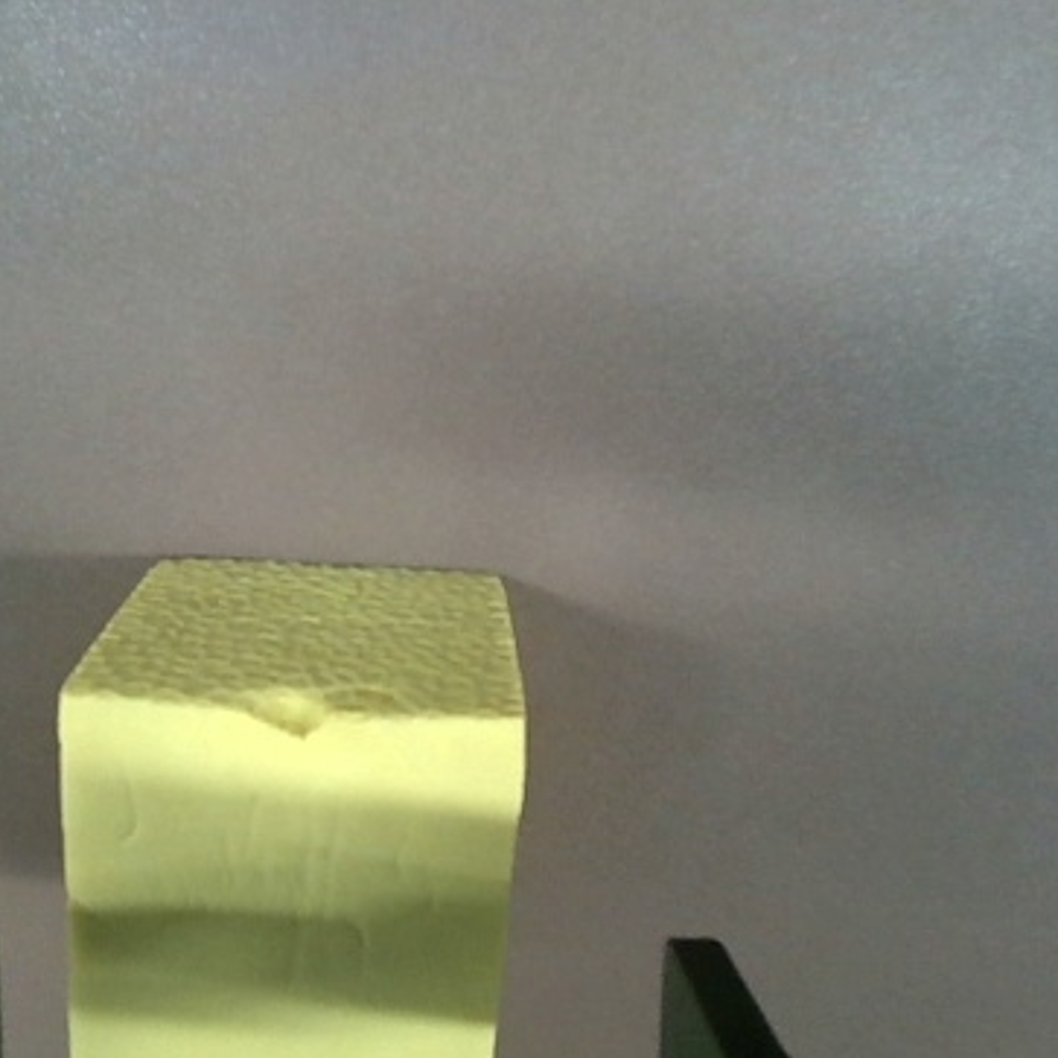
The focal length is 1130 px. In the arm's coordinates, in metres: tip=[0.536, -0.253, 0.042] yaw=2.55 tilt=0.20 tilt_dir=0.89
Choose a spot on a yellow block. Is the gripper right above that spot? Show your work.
Yellow block: pixel (292, 835)
Going straight down, the gripper lands at: (331, 996)
Offset right in the image ~ -0.003 m
Offset up in the image ~ 0.033 m
Image right, in the arm's axes = (cos(yaw), sin(yaw)) = (cos(2.55), sin(2.55)) = (-0.830, 0.558)
Image up, in the arm's axes = (-sin(yaw), cos(yaw)) = (-0.558, -0.830)
Move = offset right * image right + offset up * image up = -0.003 * (-0.830, 0.558) + 0.033 * (-0.558, -0.830) = (-0.016, -0.029) m
Goal = tip + move = (0.536, -0.253) + (-0.016, -0.029) = (0.520, -0.282) m
Distance to move = sqrt((-0.016)**2 + (-0.029)**2) = 0.033 m
Lined up (within 0.02 m)? 0.033 >= 0.02, so no
